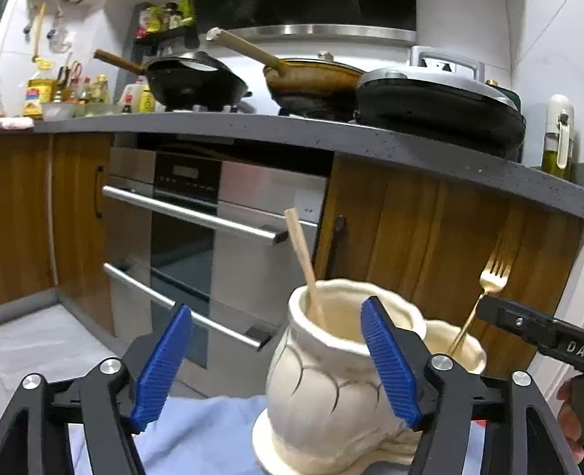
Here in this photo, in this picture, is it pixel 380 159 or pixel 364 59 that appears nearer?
pixel 380 159

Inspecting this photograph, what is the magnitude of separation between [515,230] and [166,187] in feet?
2.168

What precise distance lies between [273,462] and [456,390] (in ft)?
0.589

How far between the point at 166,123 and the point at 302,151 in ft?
0.932

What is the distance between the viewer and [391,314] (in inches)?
7.48

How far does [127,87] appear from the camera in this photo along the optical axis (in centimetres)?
118.4

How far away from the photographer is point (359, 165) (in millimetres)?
438

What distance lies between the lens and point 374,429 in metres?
0.148

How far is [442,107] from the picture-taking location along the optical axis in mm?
328

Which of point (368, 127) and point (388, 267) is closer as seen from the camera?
point (368, 127)

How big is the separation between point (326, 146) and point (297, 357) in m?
0.337

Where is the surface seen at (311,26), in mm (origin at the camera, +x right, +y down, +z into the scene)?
(77, -755, 876)

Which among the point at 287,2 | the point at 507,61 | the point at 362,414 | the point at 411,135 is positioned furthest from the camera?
the point at 287,2

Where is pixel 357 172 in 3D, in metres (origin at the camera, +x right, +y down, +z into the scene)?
(0.100, -0.098, 0.442)

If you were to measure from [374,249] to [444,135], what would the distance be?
0.203 metres

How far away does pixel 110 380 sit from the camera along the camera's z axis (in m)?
0.065

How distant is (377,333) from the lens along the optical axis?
108 millimetres

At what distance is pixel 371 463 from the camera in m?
0.186

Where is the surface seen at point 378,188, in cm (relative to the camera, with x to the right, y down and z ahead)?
(13.1, -7.3, 43.2)

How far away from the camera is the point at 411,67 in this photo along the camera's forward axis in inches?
14.23

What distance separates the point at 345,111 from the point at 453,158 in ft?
1.259

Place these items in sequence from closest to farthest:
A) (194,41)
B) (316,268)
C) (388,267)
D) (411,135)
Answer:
(411,135)
(388,267)
(316,268)
(194,41)

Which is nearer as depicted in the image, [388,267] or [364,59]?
[388,267]
